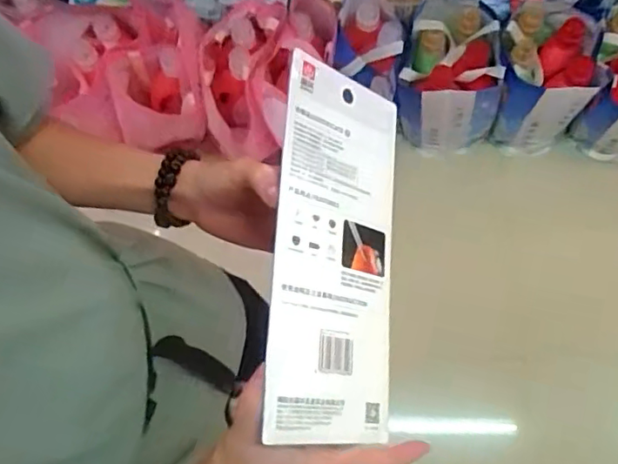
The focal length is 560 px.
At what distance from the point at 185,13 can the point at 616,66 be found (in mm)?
1151

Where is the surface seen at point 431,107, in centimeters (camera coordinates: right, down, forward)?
(32.4, -32.8, 149.1)

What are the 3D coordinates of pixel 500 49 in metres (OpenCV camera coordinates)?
(0.508, -0.482, 1.492)

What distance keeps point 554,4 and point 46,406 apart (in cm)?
163.2

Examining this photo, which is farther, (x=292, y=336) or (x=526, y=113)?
(x=526, y=113)

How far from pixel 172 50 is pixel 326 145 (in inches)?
47.54

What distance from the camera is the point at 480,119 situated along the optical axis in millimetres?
1552

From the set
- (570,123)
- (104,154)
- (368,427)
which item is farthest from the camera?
(570,123)

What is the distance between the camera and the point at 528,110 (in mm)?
1521

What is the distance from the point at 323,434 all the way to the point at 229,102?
137.5 cm

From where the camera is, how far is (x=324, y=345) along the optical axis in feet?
1.291

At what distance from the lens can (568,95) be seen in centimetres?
146.3

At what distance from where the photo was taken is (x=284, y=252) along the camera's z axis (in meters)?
0.390

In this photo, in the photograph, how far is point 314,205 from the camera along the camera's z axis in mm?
414

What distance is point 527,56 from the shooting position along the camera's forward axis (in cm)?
147.5

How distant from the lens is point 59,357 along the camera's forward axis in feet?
1.135

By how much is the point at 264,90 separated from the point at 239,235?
3.525 ft

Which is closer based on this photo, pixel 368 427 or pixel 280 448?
pixel 280 448

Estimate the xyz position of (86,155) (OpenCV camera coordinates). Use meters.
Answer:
(-0.182, -0.062, 0.473)

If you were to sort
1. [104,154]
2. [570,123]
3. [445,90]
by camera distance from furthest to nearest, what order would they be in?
[570,123], [445,90], [104,154]

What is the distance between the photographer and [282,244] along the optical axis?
1.280ft

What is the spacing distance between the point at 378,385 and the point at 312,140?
7.58 inches

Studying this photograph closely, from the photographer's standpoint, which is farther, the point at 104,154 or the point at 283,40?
the point at 283,40
